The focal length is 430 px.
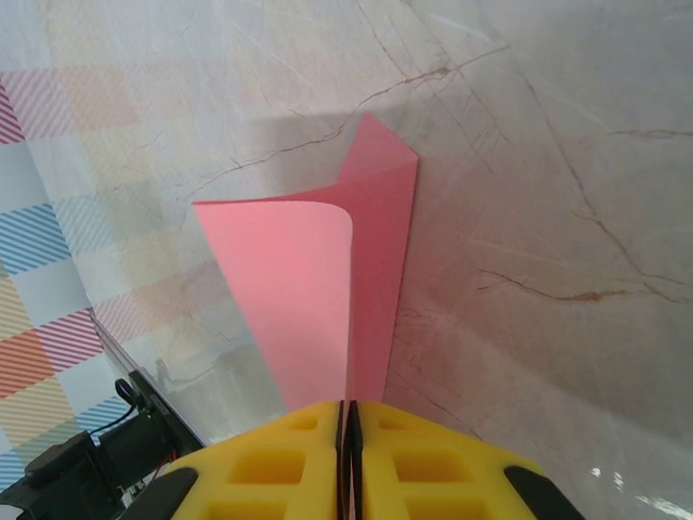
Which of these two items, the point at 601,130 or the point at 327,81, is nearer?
the point at 601,130

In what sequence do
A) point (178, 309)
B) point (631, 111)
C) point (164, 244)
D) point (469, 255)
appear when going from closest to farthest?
point (631, 111) → point (469, 255) → point (164, 244) → point (178, 309)

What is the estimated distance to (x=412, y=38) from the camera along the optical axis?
90 mm

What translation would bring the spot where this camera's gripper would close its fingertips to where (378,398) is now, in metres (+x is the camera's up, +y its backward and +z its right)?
(-0.012, -0.055, 0.011)

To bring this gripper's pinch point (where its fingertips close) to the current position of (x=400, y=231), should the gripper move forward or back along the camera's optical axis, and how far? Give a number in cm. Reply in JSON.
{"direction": "forward", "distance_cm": 1.9}

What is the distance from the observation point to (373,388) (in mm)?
145

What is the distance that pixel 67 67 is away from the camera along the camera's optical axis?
28.7cm

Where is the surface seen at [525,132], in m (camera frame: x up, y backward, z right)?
(0.024, -0.080, 0.035)

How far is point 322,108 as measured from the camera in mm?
119

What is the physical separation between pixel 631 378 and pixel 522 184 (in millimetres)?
43

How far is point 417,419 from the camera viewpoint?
78mm

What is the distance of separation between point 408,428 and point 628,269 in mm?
48

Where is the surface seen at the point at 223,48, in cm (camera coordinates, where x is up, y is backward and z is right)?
(7.2, -14.3, -4.0)

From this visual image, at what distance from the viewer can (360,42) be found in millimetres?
101

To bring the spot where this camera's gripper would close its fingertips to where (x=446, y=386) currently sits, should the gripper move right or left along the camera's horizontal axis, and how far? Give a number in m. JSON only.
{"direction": "right", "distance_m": 0.029}

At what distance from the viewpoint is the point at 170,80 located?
18.0cm

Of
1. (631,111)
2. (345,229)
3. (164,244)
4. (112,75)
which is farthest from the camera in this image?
(164,244)

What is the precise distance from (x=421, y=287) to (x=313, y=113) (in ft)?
0.191

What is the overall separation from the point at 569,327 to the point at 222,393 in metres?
0.251

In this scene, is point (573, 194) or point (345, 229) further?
point (345, 229)

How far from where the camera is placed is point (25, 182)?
594 millimetres

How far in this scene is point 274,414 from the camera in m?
0.229

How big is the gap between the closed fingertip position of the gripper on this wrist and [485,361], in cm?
3.9

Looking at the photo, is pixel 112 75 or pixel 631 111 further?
pixel 112 75

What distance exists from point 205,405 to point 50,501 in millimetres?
176

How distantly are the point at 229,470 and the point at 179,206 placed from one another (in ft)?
0.612

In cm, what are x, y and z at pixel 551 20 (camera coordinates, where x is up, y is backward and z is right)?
(4.0, -7.0, 3.5)
